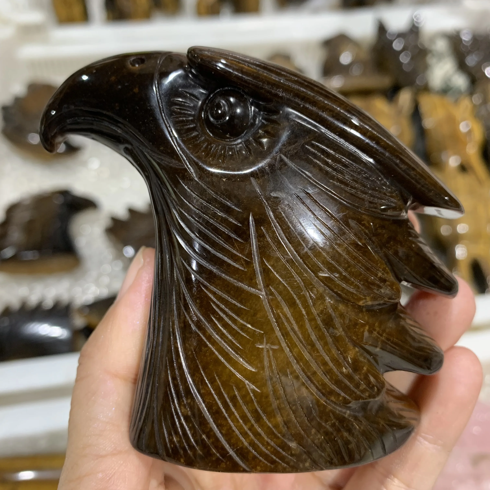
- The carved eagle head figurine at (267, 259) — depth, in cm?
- about 15.3 cm
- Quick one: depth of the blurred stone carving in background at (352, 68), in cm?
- about 34.5 cm
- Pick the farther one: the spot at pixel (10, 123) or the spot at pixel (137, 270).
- the spot at pixel (10, 123)
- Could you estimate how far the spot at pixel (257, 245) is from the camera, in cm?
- about 15.3 cm
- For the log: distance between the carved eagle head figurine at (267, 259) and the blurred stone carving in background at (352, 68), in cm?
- about 22.4 cm
